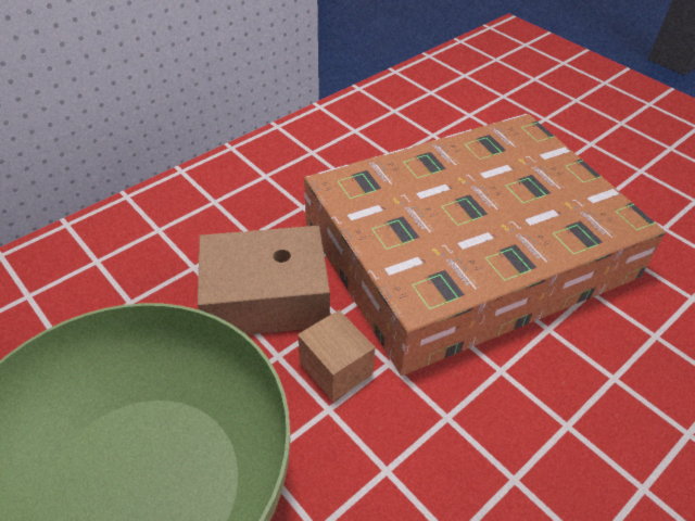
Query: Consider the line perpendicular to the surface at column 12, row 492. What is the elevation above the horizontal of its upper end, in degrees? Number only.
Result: 44
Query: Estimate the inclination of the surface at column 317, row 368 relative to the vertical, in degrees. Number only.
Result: 0
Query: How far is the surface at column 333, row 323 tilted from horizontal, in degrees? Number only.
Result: 0
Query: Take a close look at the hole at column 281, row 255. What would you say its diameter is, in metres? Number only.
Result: 0.011
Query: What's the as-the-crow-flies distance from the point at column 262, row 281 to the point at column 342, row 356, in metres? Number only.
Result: 0.069
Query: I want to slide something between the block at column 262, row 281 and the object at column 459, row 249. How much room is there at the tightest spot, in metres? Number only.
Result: 0.005
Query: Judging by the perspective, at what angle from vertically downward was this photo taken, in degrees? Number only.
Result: 43
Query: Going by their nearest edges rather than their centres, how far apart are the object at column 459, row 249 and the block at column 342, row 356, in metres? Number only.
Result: 0.014
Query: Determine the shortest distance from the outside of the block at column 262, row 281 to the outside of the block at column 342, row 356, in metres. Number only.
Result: 0.010
